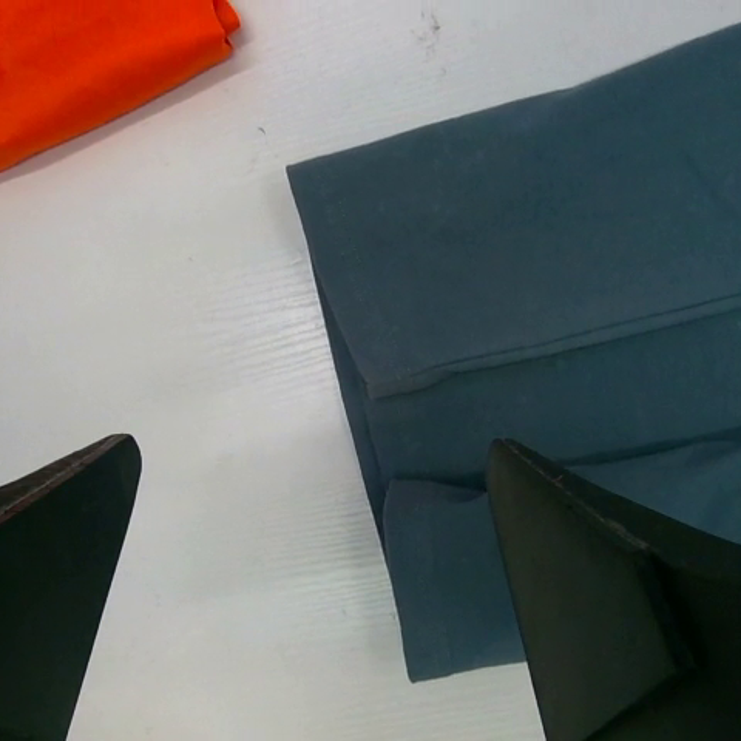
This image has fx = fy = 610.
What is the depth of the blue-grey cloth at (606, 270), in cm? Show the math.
True size ~ 16.7 cm
Endpoints: (558, 93), (656, 450)
Apparent size = sqrt((656 - 558)**2 + (450 - 93)**2) = 370 px
Depth = focal length * true size / apparent size = 610 * 16.7 / 370 = 27.5 cm
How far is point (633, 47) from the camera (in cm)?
26.8
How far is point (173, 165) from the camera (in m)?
0.310
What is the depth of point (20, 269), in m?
0.328
